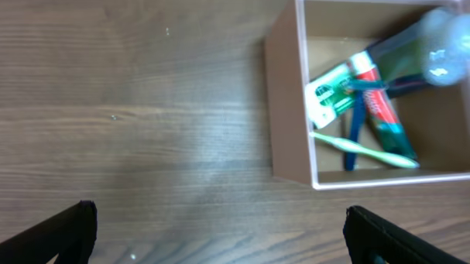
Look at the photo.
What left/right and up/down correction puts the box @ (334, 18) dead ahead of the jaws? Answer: The offset is 12.9 centimetres right and 5.6 centimetres up.
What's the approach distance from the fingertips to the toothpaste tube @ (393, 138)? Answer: Around 20.1 centimetres to go.
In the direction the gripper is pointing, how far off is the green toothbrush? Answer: 18.9 centimetres in the pointing direction.
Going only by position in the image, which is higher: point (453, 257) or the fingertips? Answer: In the image, the fingertips appear higher than point (453, 257).
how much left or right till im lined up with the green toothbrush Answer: Something like 21.9 centimetres right.
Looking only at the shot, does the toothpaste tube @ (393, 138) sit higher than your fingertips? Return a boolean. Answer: True.
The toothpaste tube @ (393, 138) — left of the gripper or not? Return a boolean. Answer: false
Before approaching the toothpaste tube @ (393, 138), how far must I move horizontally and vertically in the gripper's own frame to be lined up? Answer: To center the toothpaste tube @ (393, 138) on the tool axis, the gripper moves 21.3 centimetres right and 7.9 centimetres down.
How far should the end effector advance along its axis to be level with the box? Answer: About 24.1 centimetres.
